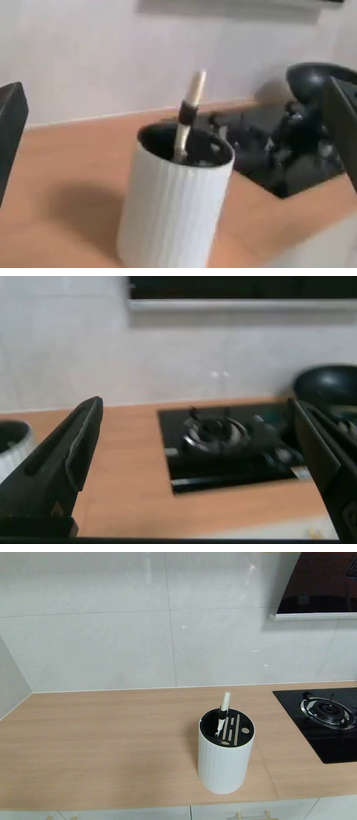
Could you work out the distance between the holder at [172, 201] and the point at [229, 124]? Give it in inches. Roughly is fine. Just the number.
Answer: 28
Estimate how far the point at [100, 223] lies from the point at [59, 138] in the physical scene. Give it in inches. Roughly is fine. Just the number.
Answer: 13
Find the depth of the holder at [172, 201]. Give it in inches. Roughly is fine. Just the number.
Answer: 22
